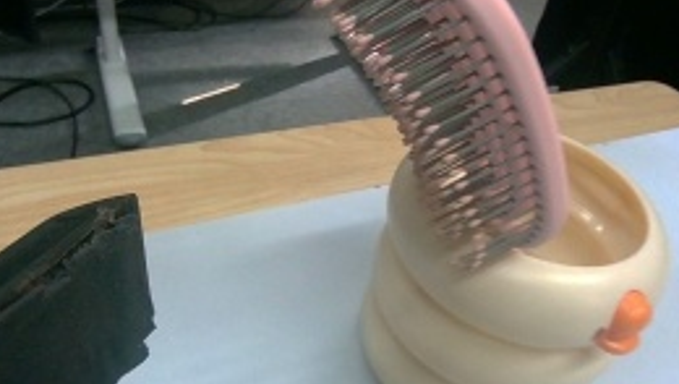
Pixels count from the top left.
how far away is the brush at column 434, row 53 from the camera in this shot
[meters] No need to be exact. 0.11
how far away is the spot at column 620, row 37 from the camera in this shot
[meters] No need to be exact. 1.34
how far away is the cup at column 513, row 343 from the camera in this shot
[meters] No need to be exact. 0.18
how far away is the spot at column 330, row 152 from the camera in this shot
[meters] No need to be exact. 0.40
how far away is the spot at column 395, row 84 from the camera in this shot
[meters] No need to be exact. 0.12
